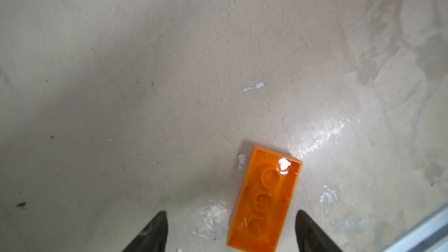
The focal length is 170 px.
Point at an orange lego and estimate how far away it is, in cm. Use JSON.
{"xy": [265, 205], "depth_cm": 11.2}
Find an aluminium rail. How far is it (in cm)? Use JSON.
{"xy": [435, 237], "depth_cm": 12.3}
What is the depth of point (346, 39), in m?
0.12
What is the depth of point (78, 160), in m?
0.13
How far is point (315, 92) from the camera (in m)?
0.12
